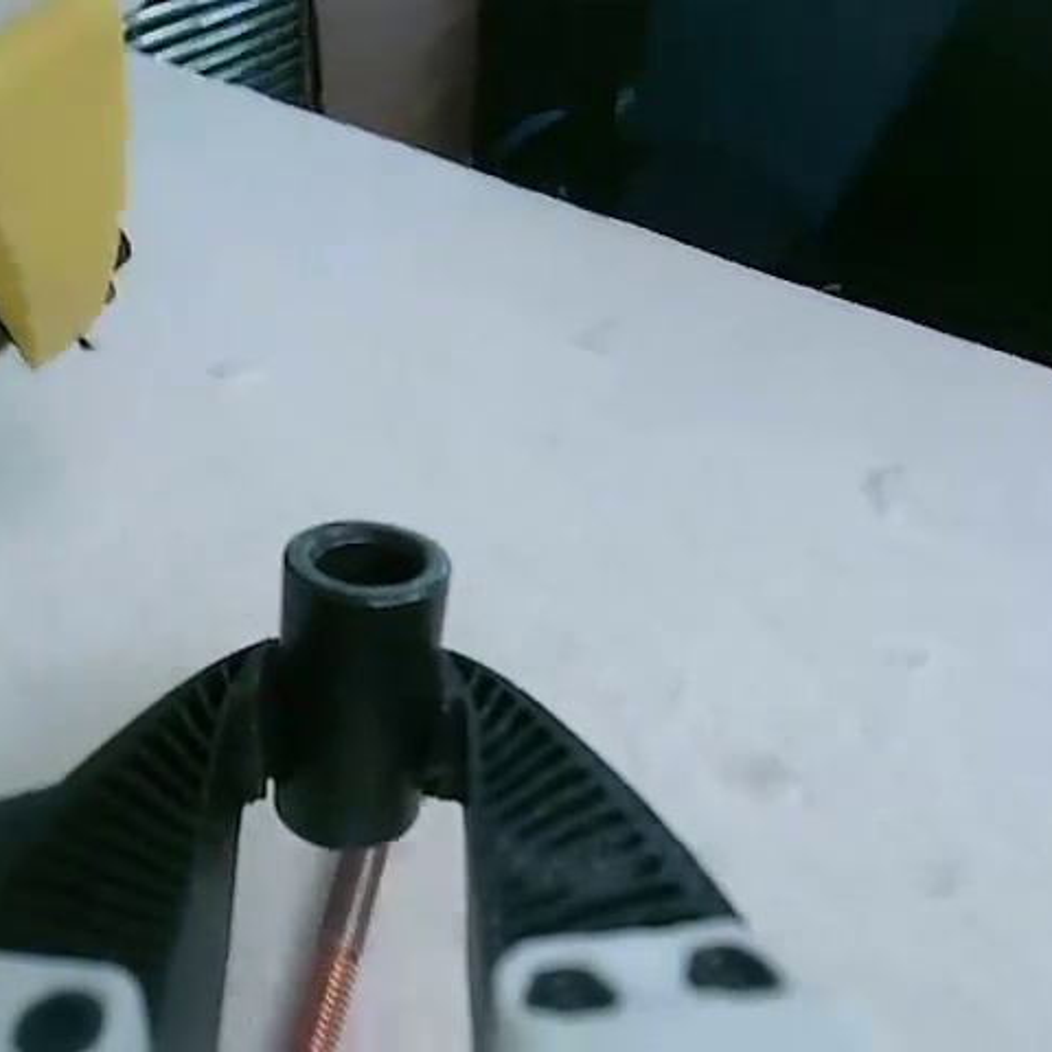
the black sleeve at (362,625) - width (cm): 2
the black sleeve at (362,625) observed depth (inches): 5
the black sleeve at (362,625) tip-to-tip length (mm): 44
